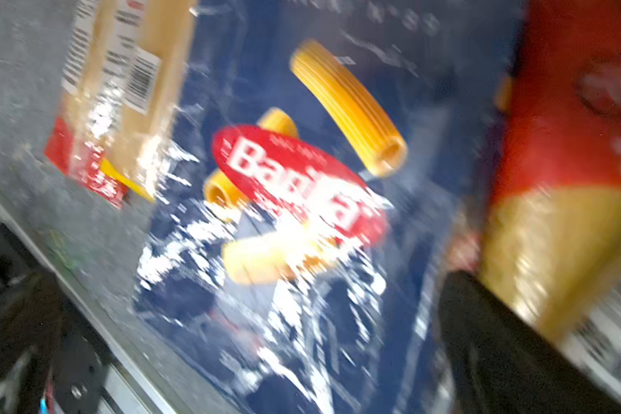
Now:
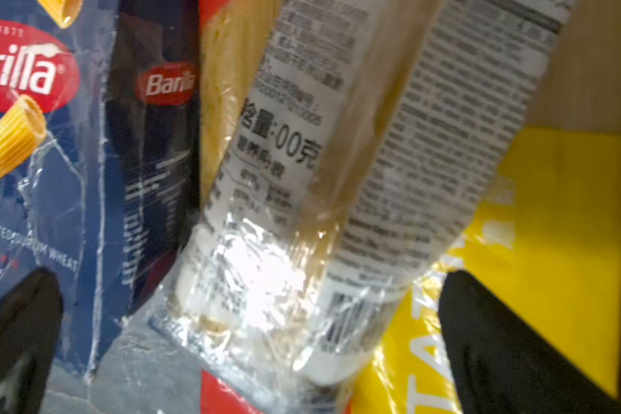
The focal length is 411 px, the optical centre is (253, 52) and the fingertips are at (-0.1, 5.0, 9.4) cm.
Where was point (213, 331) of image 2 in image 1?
out of view
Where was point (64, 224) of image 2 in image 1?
[347, 359]
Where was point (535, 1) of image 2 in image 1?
out of view
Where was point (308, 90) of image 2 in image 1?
out of view
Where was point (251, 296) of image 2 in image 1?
out of view
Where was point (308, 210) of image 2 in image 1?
out of view
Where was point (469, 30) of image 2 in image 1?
out of view
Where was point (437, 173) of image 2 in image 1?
out of view
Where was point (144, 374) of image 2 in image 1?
out of view
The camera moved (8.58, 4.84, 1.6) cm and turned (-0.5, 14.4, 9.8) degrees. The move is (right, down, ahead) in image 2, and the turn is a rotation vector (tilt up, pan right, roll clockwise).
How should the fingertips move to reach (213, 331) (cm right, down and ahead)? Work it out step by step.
Same point in image 1: out of view, so can't triangulate
Depth ≈ 14.1 cm
Right of the camera ≈ -1.4 cm
Down from the camera ≈ 8.9 cm
Offset = (right, down, depth) − fingertips = (-1.4, 8.9, 14.1) − (-0.1, 5.0, 9.4) = (-1.3, 3.9, 4.7) cm
Between the fingers? no
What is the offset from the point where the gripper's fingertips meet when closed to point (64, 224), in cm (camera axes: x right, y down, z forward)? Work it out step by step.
Same point in image 1: (347, 359)
Lens distortion: small
Corrected for the turn = (347, 359) rotated by (0.5, -14.4, -9.8) degrees = (290, 331)
Disparity in x = 290 − 64 = 226 px
Pixels from centre = 290 − 253 = 37 px
Depth = (focal length × move right − pixels from centre × move ahead) ÷ disparity = (411 × 8.58 − 37 × 1.6) ÷ 226 = (3526.38 − 59.2) ÷ 226 = 3467.18 ÷ 226 = 15.3 cm
Right of the camera ≈ -7.1 cm
Down from the camera ≈ 6.0 cm
Offset = (right, down, depth) − fingertips = (-7.1, 6.0, 15.3) − (-0.1, 5.0, 9.4) = (-7.0, 1.0, 5.9) cm
Between the fingers? no
